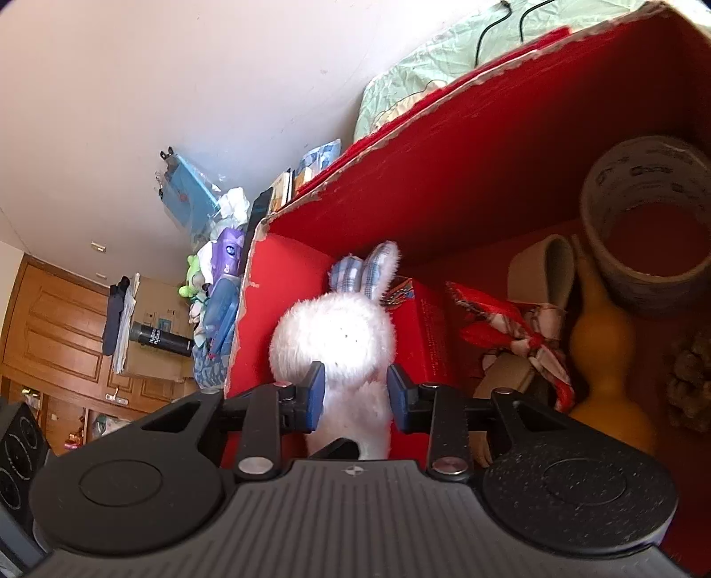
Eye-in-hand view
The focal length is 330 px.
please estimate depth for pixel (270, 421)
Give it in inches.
2.9 inches
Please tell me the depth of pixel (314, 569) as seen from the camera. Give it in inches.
1.3 inches
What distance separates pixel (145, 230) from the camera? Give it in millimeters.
899 millimeters
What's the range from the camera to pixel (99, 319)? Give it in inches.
64.2 inches
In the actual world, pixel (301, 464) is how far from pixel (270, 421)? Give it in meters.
0.019 meters
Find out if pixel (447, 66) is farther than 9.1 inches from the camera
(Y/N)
Y
